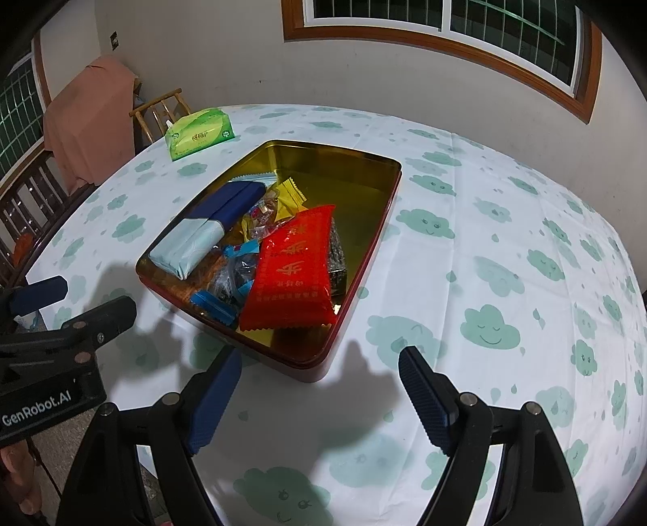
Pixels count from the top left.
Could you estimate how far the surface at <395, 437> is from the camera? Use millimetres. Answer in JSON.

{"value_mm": 139}

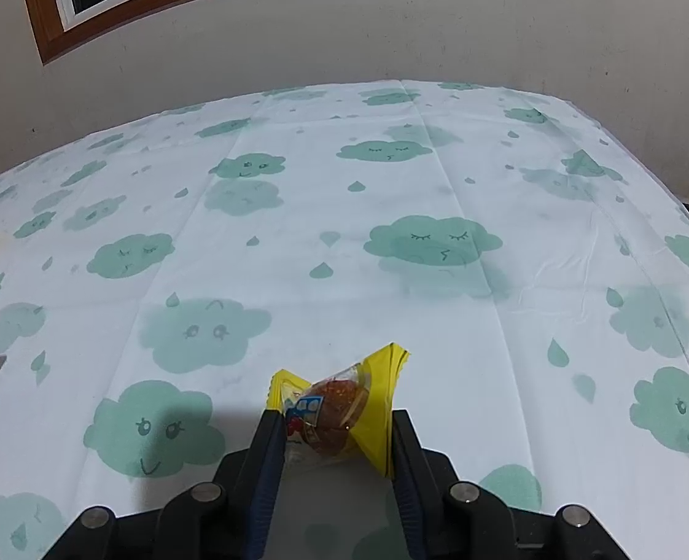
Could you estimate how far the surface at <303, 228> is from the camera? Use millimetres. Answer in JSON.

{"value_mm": 217}

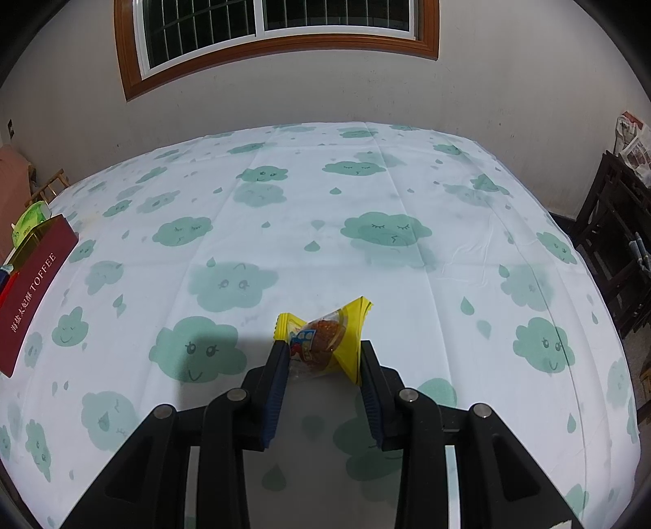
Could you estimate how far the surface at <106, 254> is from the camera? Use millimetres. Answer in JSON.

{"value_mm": 201}

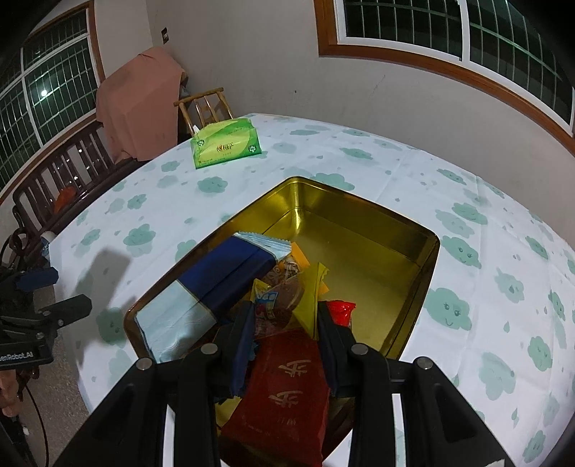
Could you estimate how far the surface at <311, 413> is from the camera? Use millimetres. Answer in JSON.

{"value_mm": 91}

